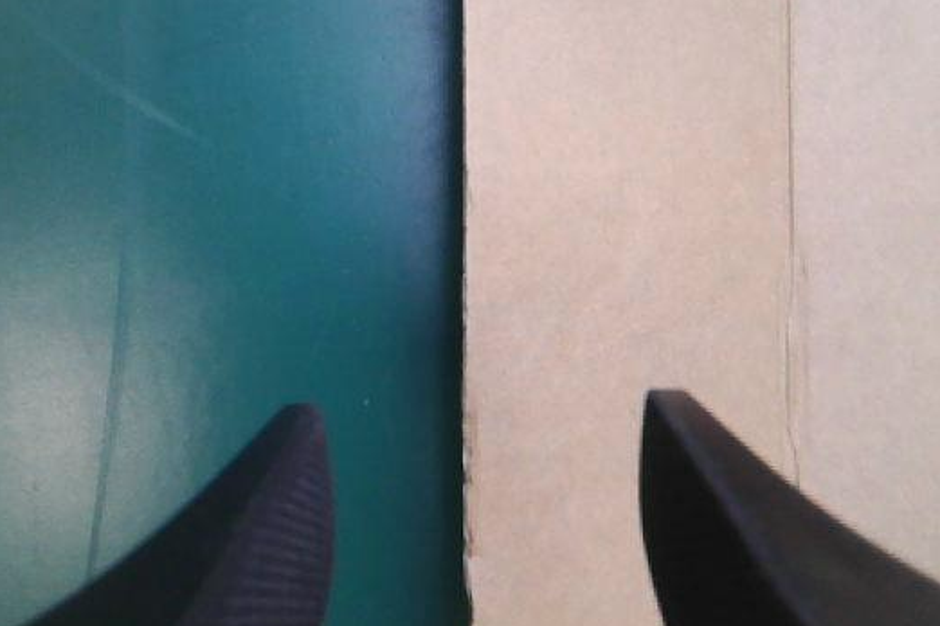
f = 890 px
the board at pixel [661, 202] less than 20 centimetres from the end effector fingertips
Return a boolean.
Answer:
True
